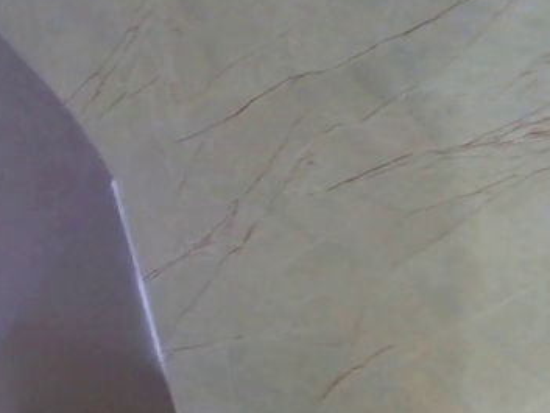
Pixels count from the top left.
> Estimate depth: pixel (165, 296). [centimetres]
13.1 centimetres
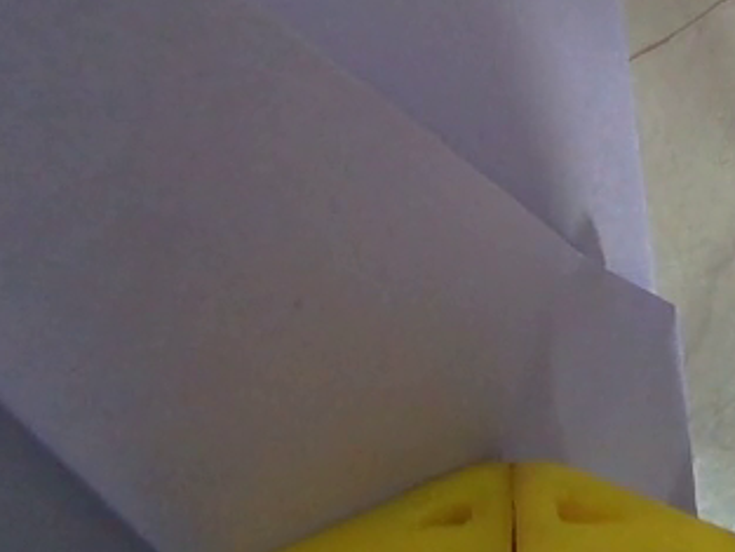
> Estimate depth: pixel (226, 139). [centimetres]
6.9 centimetres
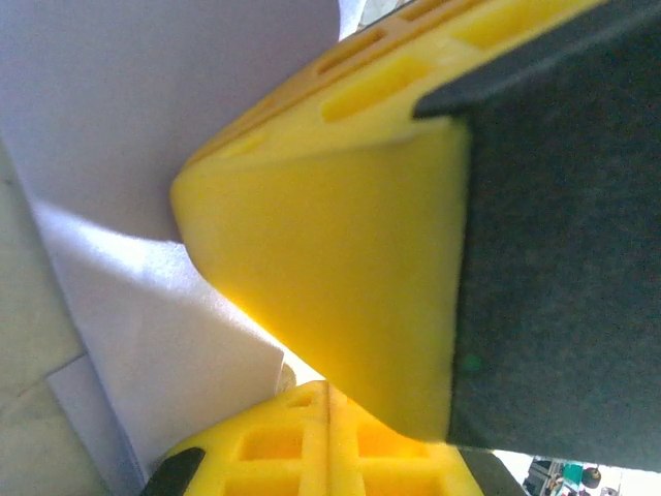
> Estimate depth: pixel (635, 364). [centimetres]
3.4 centimetres
